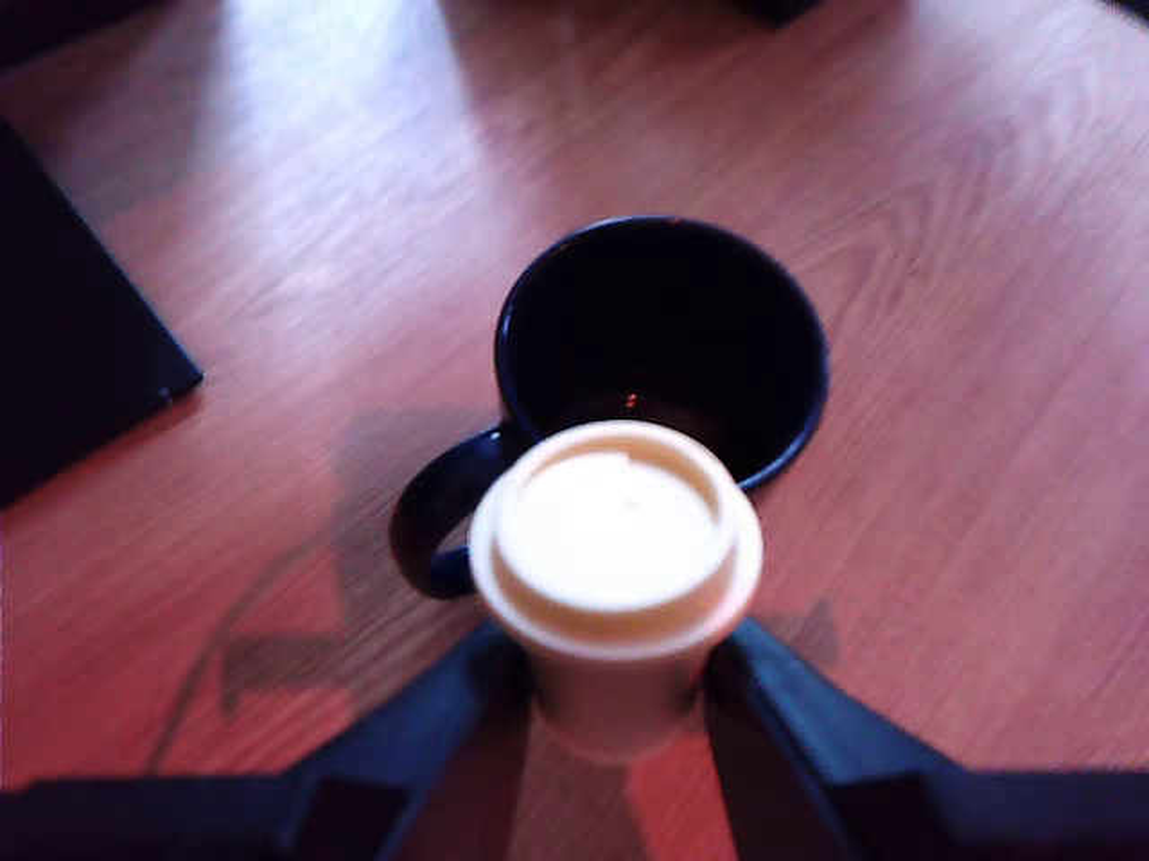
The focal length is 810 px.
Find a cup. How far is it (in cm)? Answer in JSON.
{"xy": [616, 542], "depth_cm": 9.1}
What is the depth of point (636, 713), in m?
0.102
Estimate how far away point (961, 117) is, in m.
0.369
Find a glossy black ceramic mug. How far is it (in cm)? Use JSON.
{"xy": [649, 318], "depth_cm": 24.8}
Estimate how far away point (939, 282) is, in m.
0.326
